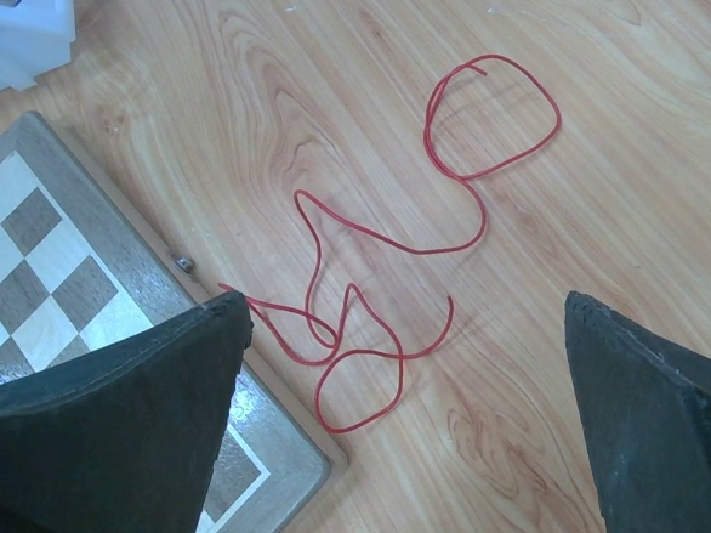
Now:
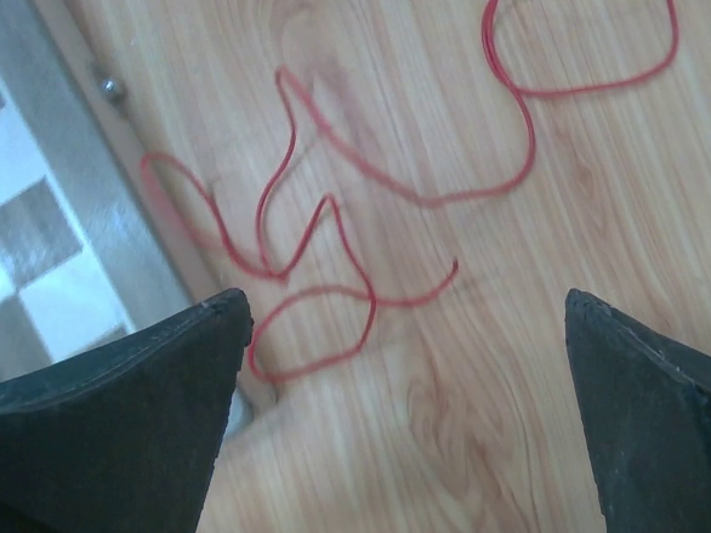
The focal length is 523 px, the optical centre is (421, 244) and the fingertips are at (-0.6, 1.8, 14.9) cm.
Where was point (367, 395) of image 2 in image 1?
[416, 434]
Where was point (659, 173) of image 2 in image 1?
[580, 201]
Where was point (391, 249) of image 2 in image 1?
[405, 316]
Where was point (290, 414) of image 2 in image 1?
[361, 469]
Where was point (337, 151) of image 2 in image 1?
[348, 257]
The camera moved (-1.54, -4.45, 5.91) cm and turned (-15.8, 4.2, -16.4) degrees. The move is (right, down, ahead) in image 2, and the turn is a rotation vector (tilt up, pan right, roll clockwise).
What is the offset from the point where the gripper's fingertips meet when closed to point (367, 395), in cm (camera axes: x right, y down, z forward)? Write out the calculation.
Same point in image 1: (416, 434)
Lens distortion: small
Corrected for the turn = (416, 434) rotated by (15.8, -4.2, 16.4) degrees = (348, 271)
Parallax in y = 271 − 395 = -124 px
Pixels from centre = 271 − 244 = 27 px
Depth = (focal length × move down − pixels from centre × move ahead) / parallax = (523 × (-4.45) − 27 × 5.91) / (-124) = (-2327.35 − 159.57) / (-124) = -2486.92 / (-124) = 20.1 cm
Right of the camera = (x − centre x) × depth / focal length = (367 − 421) × 20.1 / 523 = -2.1 cm
Down from the camera = (y − centre y) × depth / focal length = (395 − 244) × 20.1 / 523 = 5.8 cm
Offset = (right, down, depth) − fingertips = (-2.1, 5.8, 20.1) − (-0.6, 1.8, 14.9) = (-1.5, 4.0, 5.2) cm
Between the fingers? no
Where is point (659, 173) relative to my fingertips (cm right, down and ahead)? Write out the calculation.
Same point in image 1: (580, 201)
Lens distortion: small
Corrected for the turn = (580, 201) rotated by (15.8, -4.2, 16.4) degrees = (573, 97)
Parallax in x = 573 − 659 = -86 px
Pixels from centre = 573 − 421 = 152 px
Depth = (focal length × move right − pixels from centre × move ahead) / parallax = (523 × (-1.54) − 152 × 5.91) / (-86) = (-805.42 − 898.32) / (-86) = -1703.74 / (-86) = 19.8 cm
Right of the camera = (x − centre x) × depth / focal length = (659 − 421) × 19.8 / 523 = 9.0 cm
Down from the camera = (y − centre y) × depth / focal length = (173 − 244) × 19.8 / 523 = -2.7 cm
Offset = (right, down, depth) − fingertips = (9.0, -2.7, 19.8) − (-0.6, 1.8, 14.9) = (9.6, -4.5, 4.9) cm
Between the fingers? no
